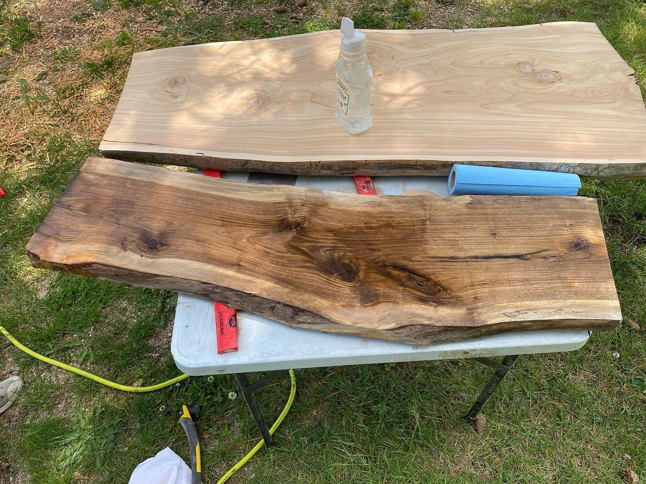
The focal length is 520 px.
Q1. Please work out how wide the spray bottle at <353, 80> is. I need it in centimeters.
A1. 7

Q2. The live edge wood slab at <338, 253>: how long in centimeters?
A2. 104

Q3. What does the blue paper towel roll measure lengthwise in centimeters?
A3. 26

